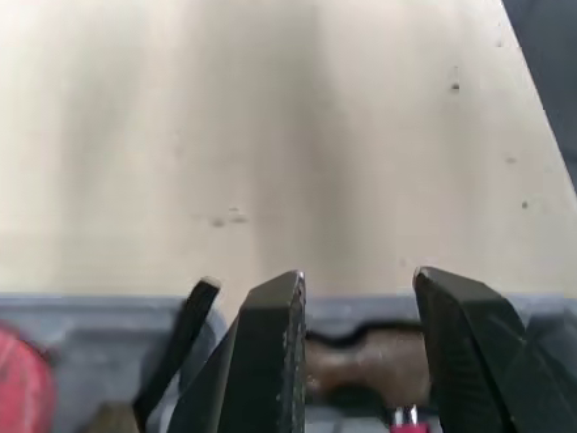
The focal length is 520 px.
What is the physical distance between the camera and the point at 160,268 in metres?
0.191

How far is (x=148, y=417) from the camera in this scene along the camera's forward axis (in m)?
0.153

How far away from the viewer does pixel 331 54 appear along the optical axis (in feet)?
0.842

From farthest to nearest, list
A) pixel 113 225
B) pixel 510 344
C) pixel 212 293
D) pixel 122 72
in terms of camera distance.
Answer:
pixel 122 72
pixel 113 225
pixel 212 293
pixel 510 344

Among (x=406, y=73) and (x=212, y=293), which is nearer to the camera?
(x=212, y=293)

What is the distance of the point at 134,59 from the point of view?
244 mm

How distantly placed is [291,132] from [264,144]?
0.014 m

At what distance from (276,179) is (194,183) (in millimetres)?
34

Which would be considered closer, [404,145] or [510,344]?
[510,344]

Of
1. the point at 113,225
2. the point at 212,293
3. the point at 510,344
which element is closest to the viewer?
the point at 510,344

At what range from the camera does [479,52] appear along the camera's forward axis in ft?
0.877

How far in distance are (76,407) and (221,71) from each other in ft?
0.516

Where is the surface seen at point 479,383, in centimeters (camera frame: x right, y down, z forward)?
(2.5, 2.2, 6.5)

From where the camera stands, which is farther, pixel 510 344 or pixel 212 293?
pixel 212 293

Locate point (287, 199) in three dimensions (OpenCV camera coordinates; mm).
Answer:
(0, -7, 212)

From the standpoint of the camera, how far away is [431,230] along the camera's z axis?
21.1cm

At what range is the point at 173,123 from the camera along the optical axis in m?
0.227

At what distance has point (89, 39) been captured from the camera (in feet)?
0.812

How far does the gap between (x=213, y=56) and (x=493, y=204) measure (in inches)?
5.76

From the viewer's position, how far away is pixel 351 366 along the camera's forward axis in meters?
0.160

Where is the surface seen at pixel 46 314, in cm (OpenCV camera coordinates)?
(-7.8, 3.2, 16.8)

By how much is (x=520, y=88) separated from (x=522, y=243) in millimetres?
91

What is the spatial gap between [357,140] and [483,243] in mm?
71
